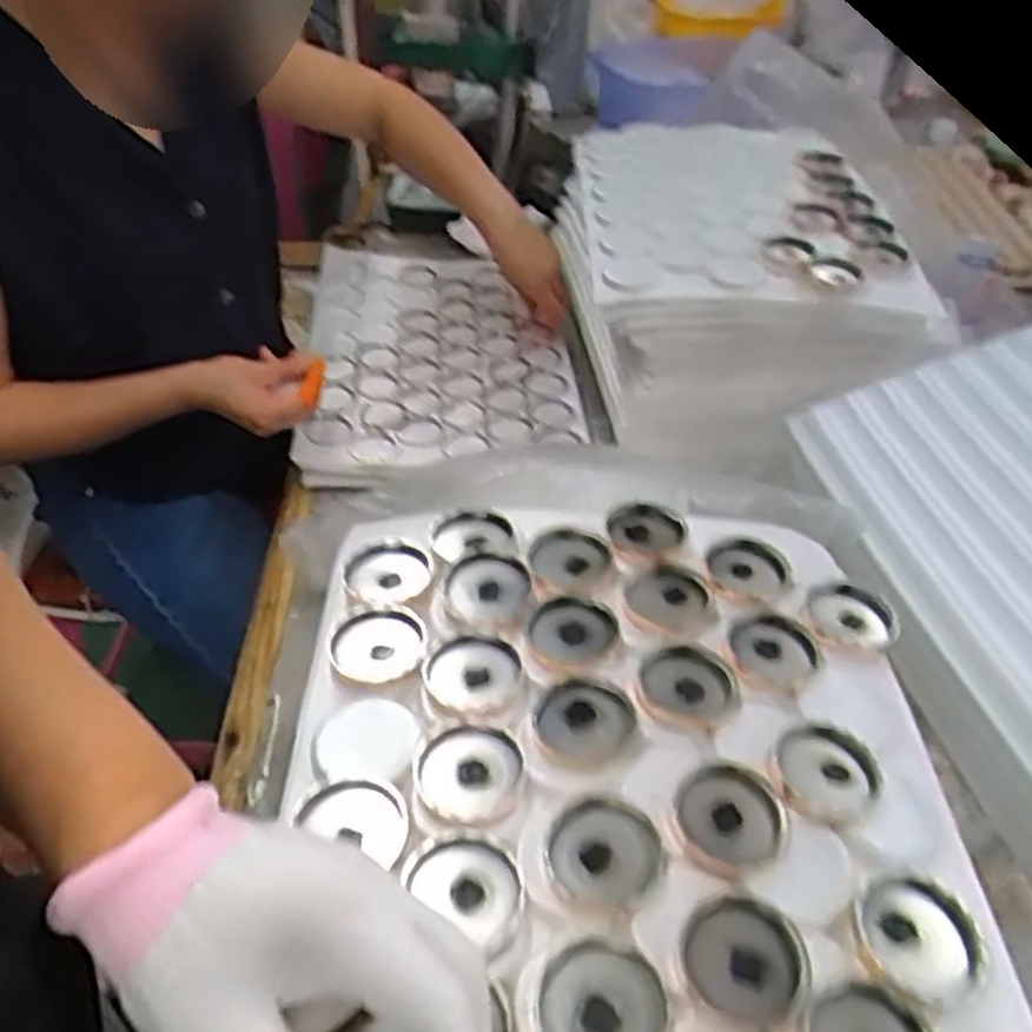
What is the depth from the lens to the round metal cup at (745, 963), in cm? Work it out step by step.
Edges: (745, 899), (745, 1024)
True size across the view ~ 4.8 cm
Size in the image = 1024 - 899 = 125 px
Focal length ~ 890 px
Distance from the camera = focal length * true size / size in the image = 890 * 4.8 / 125 = 34.2 cm
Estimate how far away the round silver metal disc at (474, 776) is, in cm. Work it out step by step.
Edges: (413, 774), (521, 774)
True size across the view ~ 4.8 cm
Size in the image = 521 - 413 = 108 px
Distance from the camera = focal length * true size / size in the image = 890 * 4.8 / 108 = 39.6 cm
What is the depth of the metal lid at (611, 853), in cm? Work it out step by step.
Edges: (546, 853), (662, 853)
True size across the view ~ 4.8 cm
Size in the image = 662 - 546 = 116 px
Distance from the camera = focal length * true size / size in the image = 890 * 4.8 / 116 = 36.8 cm
